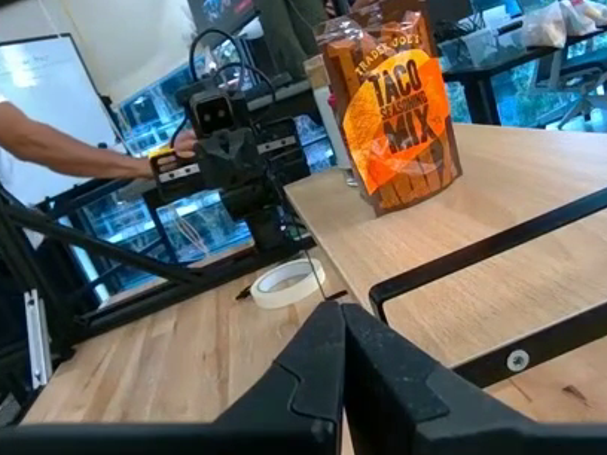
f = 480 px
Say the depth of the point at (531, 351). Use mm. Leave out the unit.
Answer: 155
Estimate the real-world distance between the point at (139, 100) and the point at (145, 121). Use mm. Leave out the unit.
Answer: 148
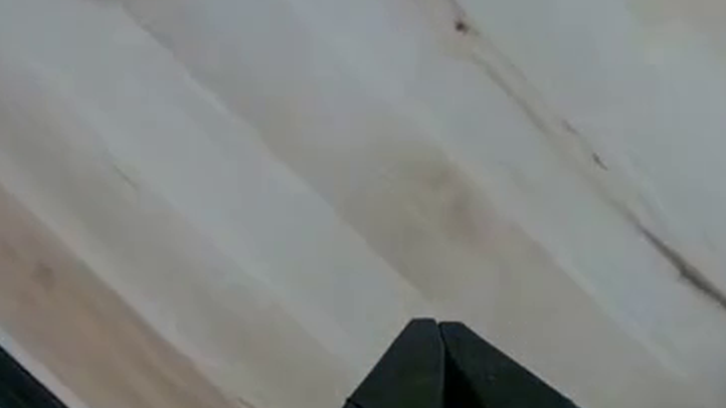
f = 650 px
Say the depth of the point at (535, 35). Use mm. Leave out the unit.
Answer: 255
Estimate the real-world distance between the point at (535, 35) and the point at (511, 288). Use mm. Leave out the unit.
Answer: 100
